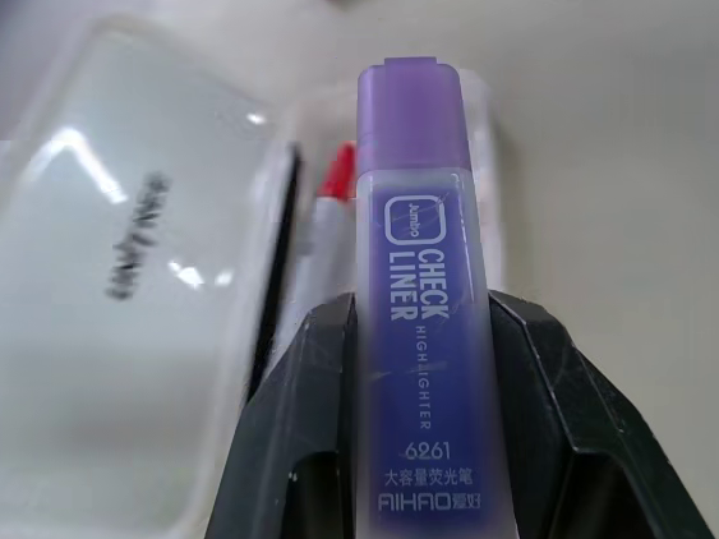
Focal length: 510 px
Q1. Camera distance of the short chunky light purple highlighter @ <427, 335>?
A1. 3.3 inches

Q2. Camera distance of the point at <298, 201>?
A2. 8.6 inches

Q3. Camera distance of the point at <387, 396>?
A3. 3.1 inches

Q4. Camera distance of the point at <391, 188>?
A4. 3.9 inches

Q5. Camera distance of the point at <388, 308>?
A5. 3.4 inches

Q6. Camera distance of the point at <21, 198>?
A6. 6.5 inches

